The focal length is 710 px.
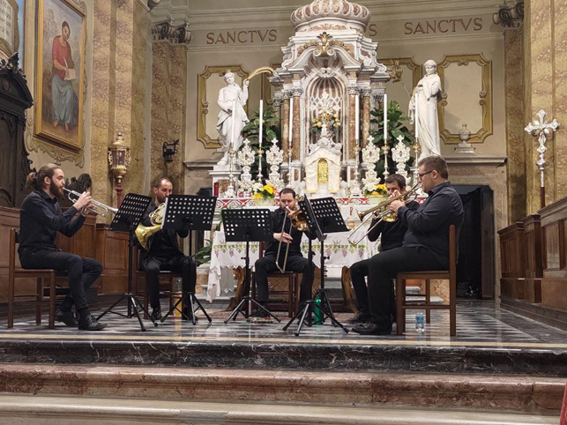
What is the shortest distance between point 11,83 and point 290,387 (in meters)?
5.78

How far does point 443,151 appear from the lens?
1403 centimetres

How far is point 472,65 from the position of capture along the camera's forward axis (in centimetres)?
1407

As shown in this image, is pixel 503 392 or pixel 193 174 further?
pixel 193 174

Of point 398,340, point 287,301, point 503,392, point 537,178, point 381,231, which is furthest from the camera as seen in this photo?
point 537,178

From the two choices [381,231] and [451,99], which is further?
[451,99]

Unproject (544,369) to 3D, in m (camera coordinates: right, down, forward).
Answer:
(1.65, 0.99, 4.46)

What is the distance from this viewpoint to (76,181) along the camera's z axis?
10781mm

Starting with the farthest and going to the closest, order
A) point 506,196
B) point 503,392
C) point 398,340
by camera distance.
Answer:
1. point 506,196
2. point 398,340
3. point 503,392

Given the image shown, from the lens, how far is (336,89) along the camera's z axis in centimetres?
1188

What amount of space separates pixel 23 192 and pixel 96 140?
3.18 meters

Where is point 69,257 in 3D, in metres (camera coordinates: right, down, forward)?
(-1.81, 0.38, 5.96)

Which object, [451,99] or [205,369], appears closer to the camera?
[205,369]

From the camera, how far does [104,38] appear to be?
38.6ft

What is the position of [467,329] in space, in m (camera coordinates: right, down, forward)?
(1.61, 1.02, 6.19)

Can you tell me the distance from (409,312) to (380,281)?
305cm

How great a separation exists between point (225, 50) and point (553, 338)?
1101cm

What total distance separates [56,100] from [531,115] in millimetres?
7138

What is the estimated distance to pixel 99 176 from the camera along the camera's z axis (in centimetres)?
1154

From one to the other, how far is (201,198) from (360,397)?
2.55 meters

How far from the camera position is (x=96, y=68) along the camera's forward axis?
11.7 m

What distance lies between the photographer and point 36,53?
31.9 feet

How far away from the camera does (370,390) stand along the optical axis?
430 cm
